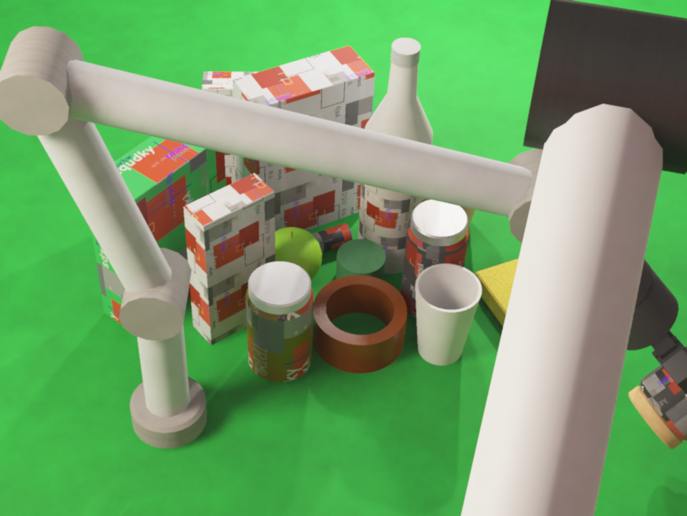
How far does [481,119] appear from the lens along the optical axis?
5.395 feet

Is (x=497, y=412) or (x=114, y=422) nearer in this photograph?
(x=497, y=412)

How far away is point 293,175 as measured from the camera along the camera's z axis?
4.593 ft

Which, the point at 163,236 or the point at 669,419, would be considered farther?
the point at 163,236

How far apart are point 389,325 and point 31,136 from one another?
0.590m

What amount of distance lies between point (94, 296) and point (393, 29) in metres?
0.665

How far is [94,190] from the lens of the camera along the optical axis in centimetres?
100.7

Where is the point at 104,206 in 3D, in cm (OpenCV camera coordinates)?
(-20.4, -4.4, 102.0)

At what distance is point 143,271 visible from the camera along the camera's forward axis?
1.076m

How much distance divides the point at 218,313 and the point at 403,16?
0.698 metres

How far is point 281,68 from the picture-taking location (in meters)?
1.355

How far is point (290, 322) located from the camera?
4.051 ft

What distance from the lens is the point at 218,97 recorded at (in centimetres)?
97.8

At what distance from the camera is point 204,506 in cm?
119.3

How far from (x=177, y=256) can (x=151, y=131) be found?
19.2cm

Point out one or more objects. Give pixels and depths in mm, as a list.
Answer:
- battery (333, 237): 1437 mm
- jar (662, 406): 1175 mm

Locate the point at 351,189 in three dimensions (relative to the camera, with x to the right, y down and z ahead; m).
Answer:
(0.010, -0.084, 1.468)
